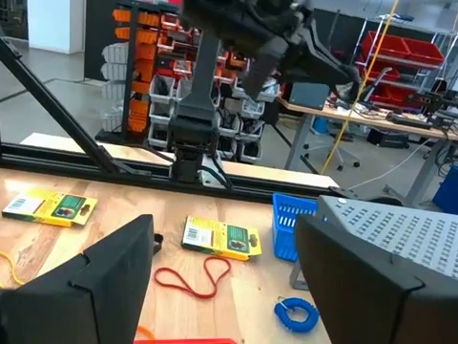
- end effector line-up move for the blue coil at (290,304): 107 mm to the right, 225 mm down.
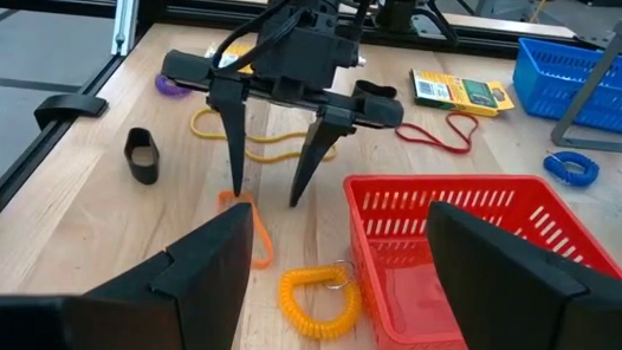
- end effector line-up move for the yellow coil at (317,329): 2 mm to the left, 127 mm down.
